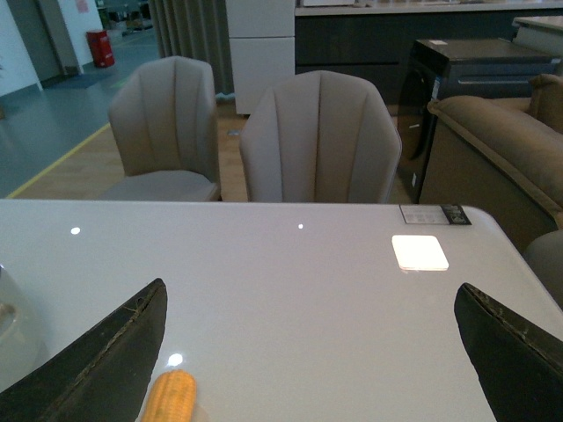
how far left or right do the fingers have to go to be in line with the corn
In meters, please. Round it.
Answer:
Looks like 0.13 m to the left.
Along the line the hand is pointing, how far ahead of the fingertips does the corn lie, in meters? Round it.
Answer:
Around 0.14 m to go.
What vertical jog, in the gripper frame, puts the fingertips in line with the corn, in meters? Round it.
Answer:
Nudge it 0.29 m down.
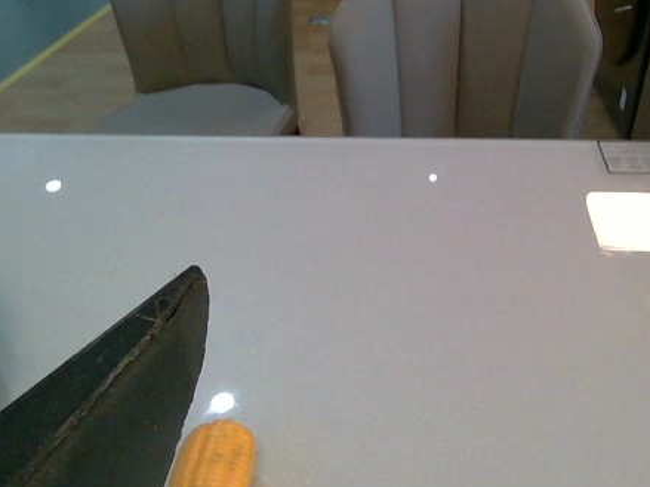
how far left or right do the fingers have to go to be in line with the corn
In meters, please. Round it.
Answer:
Looks like 0.13 m to the left.
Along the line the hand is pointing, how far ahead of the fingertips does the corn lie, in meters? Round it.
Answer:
Around 0.14 m to go.
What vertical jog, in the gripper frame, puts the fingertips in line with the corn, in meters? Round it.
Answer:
Nudge it 0.29 m down.
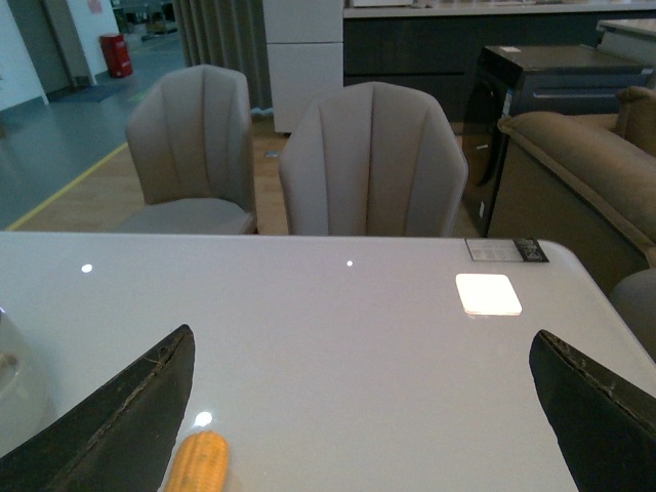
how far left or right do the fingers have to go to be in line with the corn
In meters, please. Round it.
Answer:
Looks like 0.13 m to the left.
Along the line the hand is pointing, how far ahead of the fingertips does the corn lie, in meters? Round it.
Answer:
Around 0.14 m to go.
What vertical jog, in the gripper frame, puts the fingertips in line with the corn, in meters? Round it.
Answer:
Nudge it 0.29 m down.
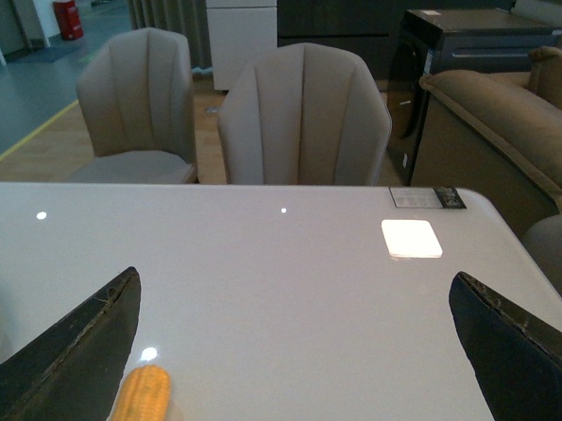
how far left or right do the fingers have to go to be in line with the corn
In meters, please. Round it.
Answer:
Looks like 0.13 m to the left.
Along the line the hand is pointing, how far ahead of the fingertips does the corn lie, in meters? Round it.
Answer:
Around 0.14 m to go.
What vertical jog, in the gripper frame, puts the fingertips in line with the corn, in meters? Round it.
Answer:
Nudge it 0.29 m down.
